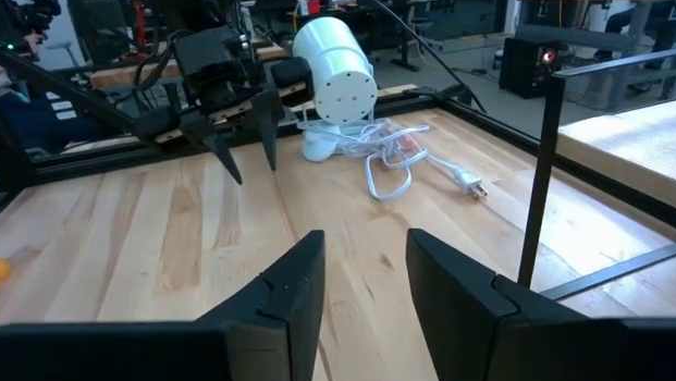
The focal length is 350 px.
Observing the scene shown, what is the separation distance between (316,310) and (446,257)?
0.034 m

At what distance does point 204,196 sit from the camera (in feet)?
1.561

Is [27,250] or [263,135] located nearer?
[263,135]

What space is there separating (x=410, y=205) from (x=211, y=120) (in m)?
0.240

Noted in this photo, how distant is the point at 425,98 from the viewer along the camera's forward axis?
2.304 ft

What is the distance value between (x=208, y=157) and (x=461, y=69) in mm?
3971

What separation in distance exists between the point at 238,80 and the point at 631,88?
3.740m

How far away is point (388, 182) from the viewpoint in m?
0.463

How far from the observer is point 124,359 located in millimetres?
35

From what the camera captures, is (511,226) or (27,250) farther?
(27,250)

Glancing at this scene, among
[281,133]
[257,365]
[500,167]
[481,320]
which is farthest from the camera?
[281,133]

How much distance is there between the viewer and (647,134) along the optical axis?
0.195 m

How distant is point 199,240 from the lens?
39.4 centimetres

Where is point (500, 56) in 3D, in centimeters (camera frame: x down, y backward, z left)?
(-143.9, -378.5, -173.4)

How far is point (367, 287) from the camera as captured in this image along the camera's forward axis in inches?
12.36

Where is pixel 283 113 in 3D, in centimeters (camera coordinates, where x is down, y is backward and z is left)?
(-8.6, -40.1, 6.1)

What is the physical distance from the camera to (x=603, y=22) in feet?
9.879

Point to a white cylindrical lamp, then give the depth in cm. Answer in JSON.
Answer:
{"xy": [332, 65], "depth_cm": 47.7}
